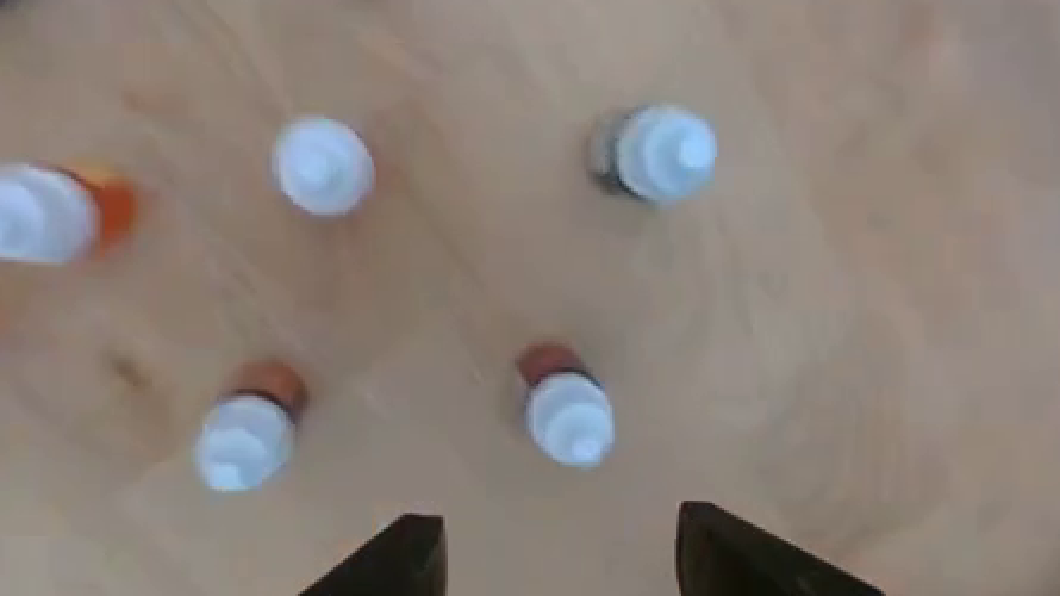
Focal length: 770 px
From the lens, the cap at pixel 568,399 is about 17.1 cm away.
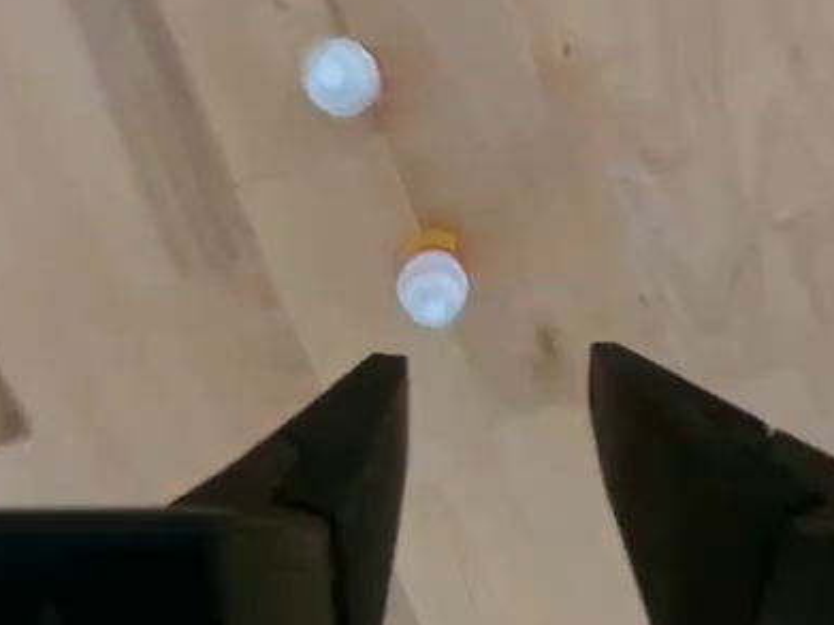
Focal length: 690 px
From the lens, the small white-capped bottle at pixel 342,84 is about 15.3 cm away.
